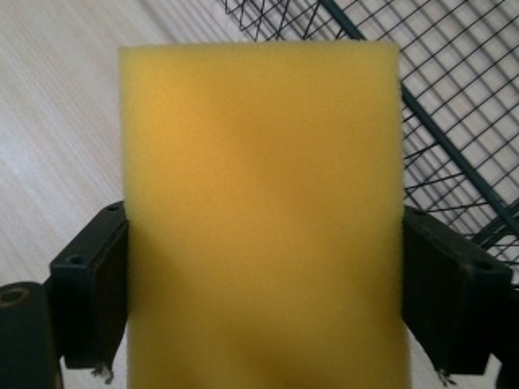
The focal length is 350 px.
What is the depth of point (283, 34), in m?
0.200
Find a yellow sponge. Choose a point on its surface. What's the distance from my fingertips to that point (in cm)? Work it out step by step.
Where the fingertips would meet: pixel (252, 214), depth ~ 11.2 cm
Yellow sponge: pixel (263, 211), depth ~ 7.9 cm
Ahead = object depth - fingertip depth = 7.9 - 11.2 = -3.3 cm
Right of the fingertips ~ 0.0 cm
Down from the fingertips ~ -0.3 cm
Straight-line distance = sqrt(ahead**2 + right**2 + down**2) = sqrt((-3.3)**2 + 0.0**2 + (-0.3)**2) = 3.3 cm
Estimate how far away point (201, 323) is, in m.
0.081
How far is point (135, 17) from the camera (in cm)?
20.0
